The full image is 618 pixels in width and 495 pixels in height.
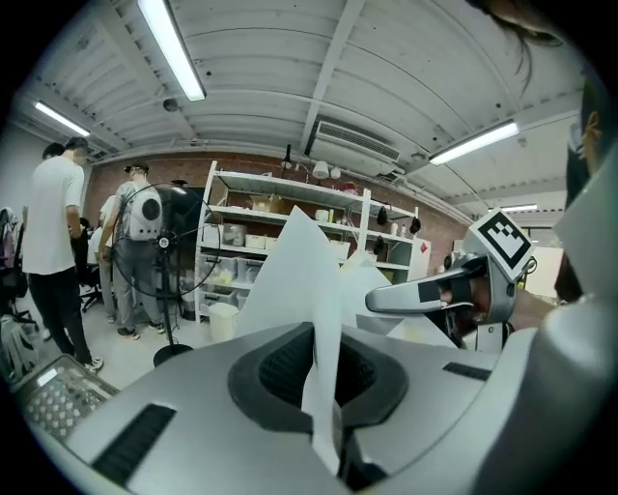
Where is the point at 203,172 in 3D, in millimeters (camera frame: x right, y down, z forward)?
(-1976, -1453, 2130)

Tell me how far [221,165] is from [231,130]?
27.53 inches

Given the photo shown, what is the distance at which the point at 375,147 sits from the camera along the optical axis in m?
1.861

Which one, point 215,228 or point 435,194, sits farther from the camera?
point 435,194

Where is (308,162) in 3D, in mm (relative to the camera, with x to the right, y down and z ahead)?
(-52, -1613, 2412)

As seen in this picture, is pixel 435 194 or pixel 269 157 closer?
pixel 269 157

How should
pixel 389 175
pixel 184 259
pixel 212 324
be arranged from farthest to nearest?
1. pixel 389 175
2. pixel 184 259
3. pixel 212 324

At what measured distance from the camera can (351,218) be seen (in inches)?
105.22

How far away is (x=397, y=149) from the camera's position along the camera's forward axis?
2.045 metres

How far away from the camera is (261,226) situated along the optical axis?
2.356 metres

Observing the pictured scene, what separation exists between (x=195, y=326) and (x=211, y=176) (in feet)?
6.546

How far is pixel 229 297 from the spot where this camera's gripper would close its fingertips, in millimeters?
1921

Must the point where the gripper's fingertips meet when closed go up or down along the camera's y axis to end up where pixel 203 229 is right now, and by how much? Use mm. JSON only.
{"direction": "up", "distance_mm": 335}

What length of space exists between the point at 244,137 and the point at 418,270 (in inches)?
171.02

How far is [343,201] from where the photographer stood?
2218mm

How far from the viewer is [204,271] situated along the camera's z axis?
1.598m

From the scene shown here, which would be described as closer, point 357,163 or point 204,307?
point 204,307

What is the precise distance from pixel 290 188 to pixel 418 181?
3031 mm

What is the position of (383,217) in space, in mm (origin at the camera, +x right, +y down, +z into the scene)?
(1092, -526, 2048)

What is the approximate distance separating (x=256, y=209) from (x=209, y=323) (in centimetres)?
172.5

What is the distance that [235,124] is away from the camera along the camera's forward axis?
187.3cm

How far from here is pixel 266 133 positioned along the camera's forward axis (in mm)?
2160

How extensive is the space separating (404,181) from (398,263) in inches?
65.20

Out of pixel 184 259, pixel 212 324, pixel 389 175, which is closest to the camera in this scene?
pixel 212 324

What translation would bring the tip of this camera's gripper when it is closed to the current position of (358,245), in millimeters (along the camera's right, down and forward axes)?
(663, -150, 1908)

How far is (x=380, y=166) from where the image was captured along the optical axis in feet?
7.392

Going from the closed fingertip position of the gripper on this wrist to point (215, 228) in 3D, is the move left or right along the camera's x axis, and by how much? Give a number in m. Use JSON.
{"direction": "left", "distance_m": 1.197}
